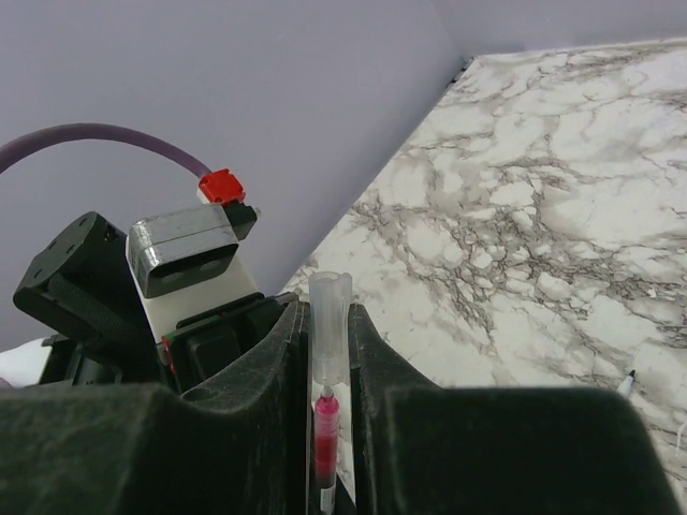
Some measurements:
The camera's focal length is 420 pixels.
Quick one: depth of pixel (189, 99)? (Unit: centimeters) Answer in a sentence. In camera coordinates, pixel (189, 99) has a depth of 60 cm.
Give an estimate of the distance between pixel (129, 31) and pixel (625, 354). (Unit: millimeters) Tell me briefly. Straight-line distance, pixel (129, 31) to pixel (625, 354): 666 mm.
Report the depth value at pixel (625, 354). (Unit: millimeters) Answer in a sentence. From where the picture was taken, pixel (625, 354) is about 353 mm away.
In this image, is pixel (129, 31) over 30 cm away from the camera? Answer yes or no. yes
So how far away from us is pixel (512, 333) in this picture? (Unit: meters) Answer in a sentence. The depth of pixel (512, 333) is 0.42 m.
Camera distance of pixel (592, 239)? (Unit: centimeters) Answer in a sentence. Along the camera's viewing axis, pixel (592, 239) is 43 cm out.
